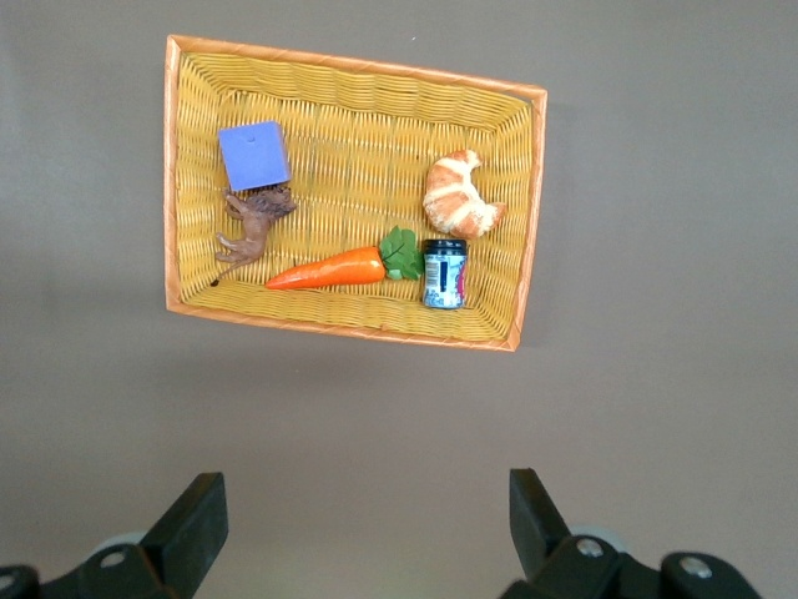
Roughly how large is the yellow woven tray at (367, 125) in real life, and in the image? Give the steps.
Physical size ≈ 39.4 cm
Opposite edges: (165, 174), (538, 218)
Size in the image = √((538 - 165)² + (218 - 174)²) = 376 px
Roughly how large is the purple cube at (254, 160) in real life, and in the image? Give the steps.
Physical size ≈ 6.2 cm
Opposite edges: (248, 125), (260, 186)
Size in the image = √((260 - 248)² + (186 - 125)²) = 62 px
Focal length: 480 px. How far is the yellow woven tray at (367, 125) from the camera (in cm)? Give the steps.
Distance from the camera = focal length · physical size / size in the image = 480 · 39.4 / 376 = 50.3 cm
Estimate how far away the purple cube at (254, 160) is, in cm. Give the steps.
Distance from the camera = focal length · physical size / size in the image = 480 · 6.2 / 62 = 48.0 cm
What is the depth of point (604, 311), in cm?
60.5
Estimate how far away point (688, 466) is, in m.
0.640
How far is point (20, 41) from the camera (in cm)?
53.3
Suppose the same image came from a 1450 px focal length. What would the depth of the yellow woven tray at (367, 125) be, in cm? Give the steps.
Distance from the camera = focal length · physical size / size in the image = 1450 · 39.4 / 376 = 151.9 cm
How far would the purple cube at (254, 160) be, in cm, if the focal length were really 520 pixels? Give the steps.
Distance from the camera = focal length · physical size / size in the image = 520 · 6.2 / 62 = 52.0 cm
